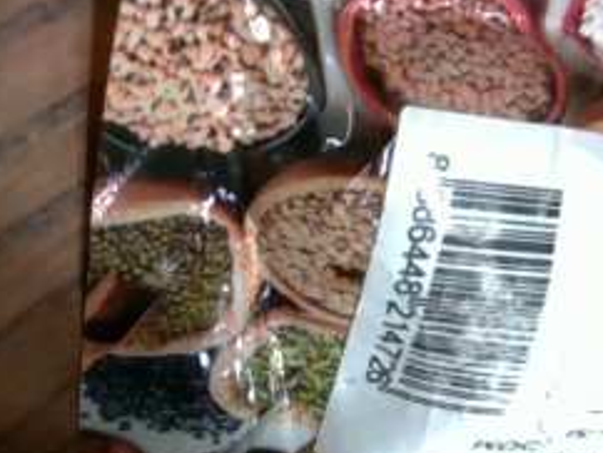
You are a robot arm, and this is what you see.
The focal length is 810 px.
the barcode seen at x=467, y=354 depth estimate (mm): 86
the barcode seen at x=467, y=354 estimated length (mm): 25
